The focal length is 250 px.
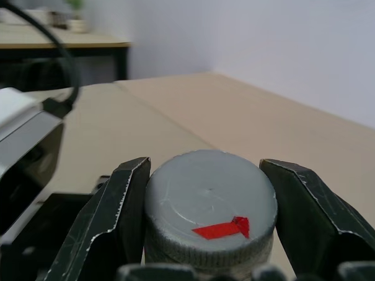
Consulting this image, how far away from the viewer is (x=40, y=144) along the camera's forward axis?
10.5 cm

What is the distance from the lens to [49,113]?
11.7 centimetres

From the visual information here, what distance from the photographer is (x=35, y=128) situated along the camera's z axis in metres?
0.105

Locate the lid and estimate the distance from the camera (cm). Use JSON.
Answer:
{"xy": [210, 201], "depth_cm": 7.8}

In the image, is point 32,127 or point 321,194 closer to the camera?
point 321,194

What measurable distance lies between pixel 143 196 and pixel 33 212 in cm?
8.2

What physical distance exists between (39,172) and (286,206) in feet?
0.371

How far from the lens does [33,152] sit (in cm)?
10.2

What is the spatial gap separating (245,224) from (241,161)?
0.029 meters

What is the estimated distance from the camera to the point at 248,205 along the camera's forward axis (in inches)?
3.04

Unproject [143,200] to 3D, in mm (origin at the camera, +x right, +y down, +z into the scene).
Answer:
(-15, 20, 82)

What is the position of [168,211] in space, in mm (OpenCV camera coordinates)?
(-6, 22, 75)

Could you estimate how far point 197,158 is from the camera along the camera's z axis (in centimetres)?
9.5

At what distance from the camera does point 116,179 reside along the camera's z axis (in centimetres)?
7.3

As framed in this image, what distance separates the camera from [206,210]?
0.075 meters

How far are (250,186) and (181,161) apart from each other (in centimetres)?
2.7

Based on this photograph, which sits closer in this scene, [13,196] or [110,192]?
[110,192]

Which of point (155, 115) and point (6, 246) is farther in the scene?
point (155, 115)
